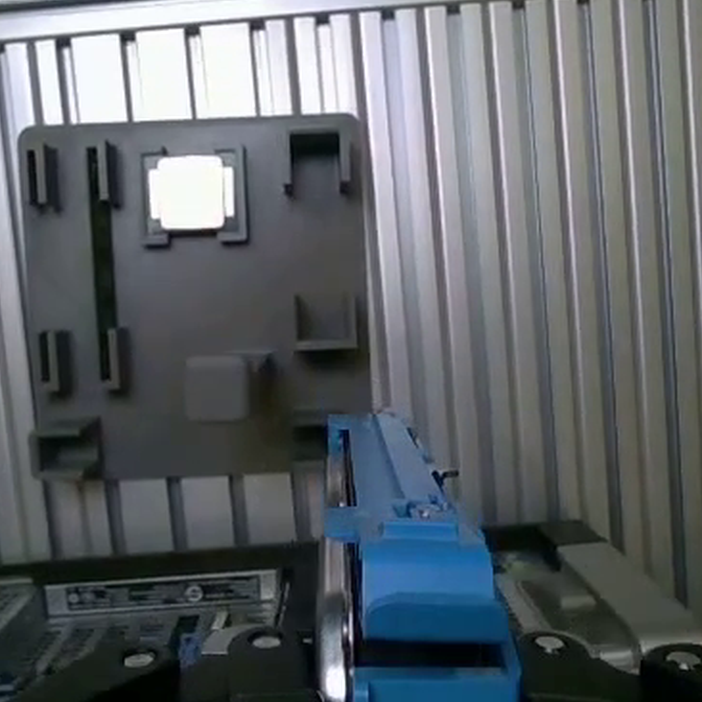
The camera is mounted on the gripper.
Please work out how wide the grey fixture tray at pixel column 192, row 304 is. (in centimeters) About 20.6 cm.
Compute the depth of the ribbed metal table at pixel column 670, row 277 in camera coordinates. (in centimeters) About 46.7 cm.
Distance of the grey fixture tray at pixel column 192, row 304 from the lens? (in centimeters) About 45.7 cm.
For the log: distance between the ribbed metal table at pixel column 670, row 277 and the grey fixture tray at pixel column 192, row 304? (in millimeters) About 293 mm.
